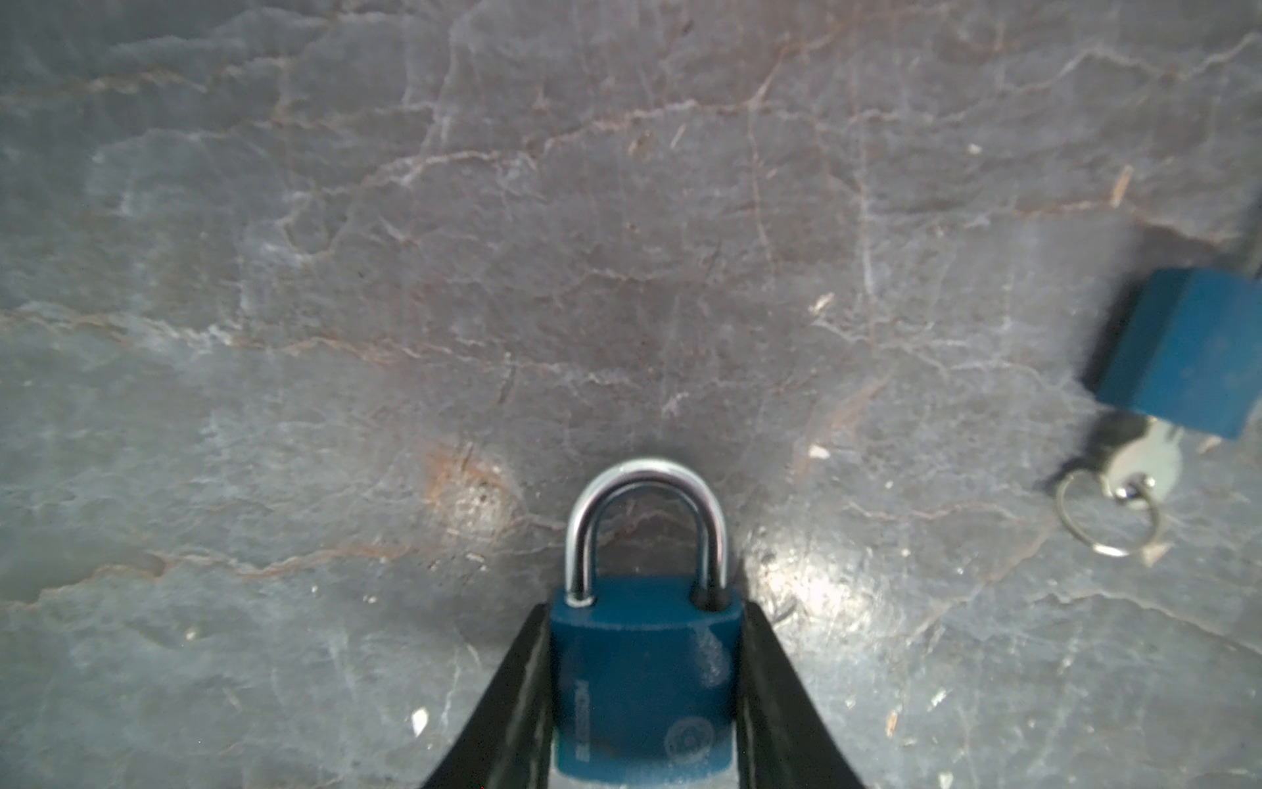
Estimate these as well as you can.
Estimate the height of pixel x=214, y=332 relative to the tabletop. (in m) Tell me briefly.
It's 0.000 m up.
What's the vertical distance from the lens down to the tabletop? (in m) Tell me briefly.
It's 0.085 m up.
